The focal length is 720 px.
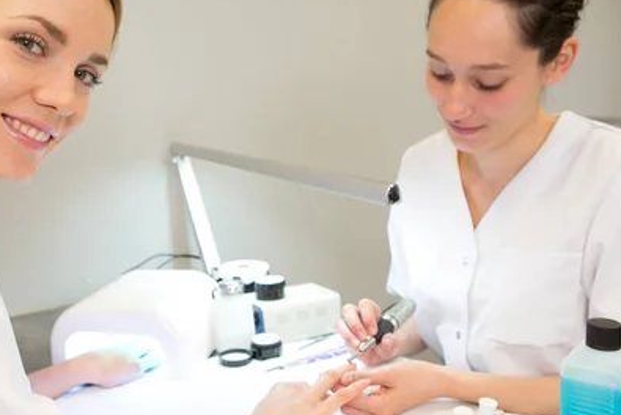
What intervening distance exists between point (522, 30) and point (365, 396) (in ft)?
1.96

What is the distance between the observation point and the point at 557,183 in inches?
47.2

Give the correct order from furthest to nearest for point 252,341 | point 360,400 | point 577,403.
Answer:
point 252,341
point 360,400
point 577,403

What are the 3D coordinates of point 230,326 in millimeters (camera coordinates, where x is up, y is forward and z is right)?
(-218, 1311, -147)

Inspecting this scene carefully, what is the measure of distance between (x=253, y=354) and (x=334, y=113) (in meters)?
1.08

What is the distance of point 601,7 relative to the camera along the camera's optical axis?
3.04 metres

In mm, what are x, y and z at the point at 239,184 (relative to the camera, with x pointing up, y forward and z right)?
(65, 2026, -201)

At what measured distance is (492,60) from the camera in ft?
3.67

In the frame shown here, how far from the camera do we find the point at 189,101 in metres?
1.89

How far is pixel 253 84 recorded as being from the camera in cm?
201

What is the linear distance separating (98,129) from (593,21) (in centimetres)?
219

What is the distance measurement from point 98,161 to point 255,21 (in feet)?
1.97

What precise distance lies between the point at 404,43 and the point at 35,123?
173 centimetres

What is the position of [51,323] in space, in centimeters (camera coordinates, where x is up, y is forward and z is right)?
(-28, 168, -62)

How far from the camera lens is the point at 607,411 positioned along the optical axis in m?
0.77

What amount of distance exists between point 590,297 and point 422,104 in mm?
1398

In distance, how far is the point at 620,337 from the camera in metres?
0.79

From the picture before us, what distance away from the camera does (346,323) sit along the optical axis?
1.22 meters

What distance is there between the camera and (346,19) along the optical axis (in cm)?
221

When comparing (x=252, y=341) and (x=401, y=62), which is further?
(x=401, y=62)

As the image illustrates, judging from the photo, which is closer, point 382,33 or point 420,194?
point 420,194

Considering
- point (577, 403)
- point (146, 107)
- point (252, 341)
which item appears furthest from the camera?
point (146, 107)

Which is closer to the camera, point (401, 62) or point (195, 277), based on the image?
point (195, 277)
